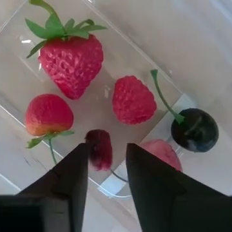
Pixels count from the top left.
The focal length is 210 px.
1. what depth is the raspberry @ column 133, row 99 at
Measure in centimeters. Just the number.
11.4
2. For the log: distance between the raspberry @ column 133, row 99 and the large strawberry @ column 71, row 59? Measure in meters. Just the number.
0.039
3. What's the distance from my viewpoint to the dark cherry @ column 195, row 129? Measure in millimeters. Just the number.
124
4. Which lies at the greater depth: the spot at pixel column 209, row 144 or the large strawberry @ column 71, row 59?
spot at pixel column 209, row 144
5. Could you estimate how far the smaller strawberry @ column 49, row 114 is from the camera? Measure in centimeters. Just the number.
10.7
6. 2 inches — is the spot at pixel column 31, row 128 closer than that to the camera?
No.
